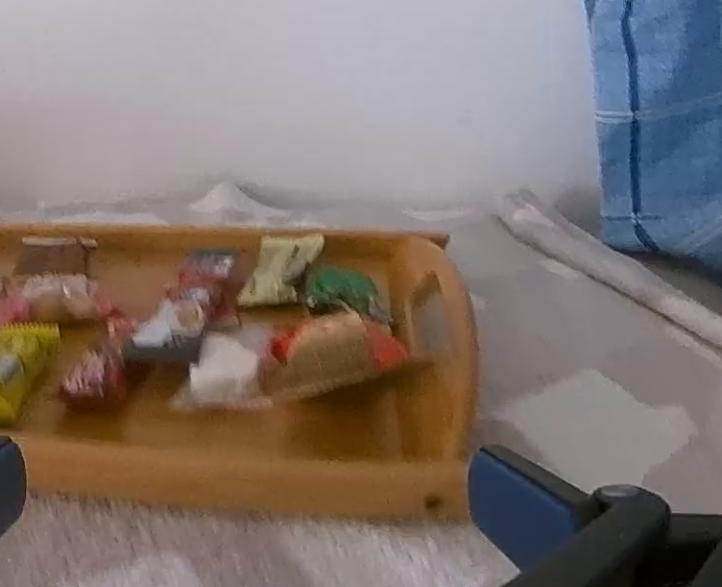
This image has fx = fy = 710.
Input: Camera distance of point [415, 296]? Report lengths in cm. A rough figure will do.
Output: 41 cm
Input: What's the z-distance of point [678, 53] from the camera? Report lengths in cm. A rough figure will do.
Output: 52 cm
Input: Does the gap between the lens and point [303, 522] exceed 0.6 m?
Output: no
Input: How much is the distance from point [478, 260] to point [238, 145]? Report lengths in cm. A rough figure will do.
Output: 27 cm
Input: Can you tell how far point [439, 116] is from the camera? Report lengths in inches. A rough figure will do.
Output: 26 in
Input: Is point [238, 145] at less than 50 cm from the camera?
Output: no
